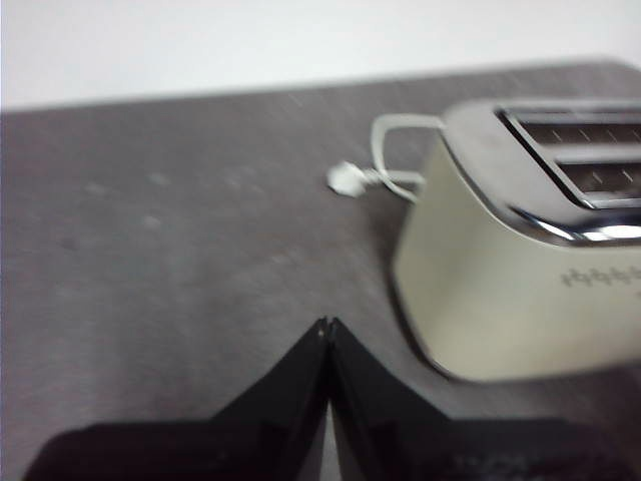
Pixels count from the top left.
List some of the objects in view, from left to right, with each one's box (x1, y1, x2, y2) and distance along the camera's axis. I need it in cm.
- white power plug: [327, 114, 445, 202], 53.0 cm
- cream toaster: [393, 99, 641, 381], 26.1 cm

